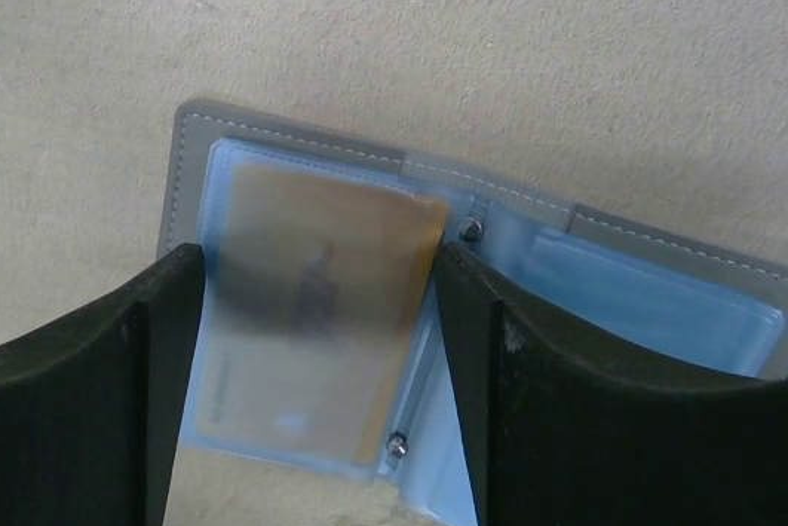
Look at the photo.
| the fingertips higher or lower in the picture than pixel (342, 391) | higher |
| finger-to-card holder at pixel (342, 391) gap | 4.5 cm |
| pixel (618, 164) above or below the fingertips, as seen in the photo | above |
